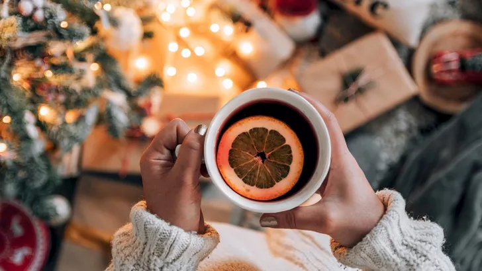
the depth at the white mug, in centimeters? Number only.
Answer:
40.9
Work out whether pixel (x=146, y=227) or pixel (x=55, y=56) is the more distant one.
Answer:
pixel (x=55, y=56)
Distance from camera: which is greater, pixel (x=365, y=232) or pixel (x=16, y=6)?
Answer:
pixel (x=16, y=6)
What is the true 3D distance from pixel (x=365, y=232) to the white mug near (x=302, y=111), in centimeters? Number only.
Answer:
11.0
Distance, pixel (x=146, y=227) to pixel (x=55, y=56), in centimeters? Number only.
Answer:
23.9
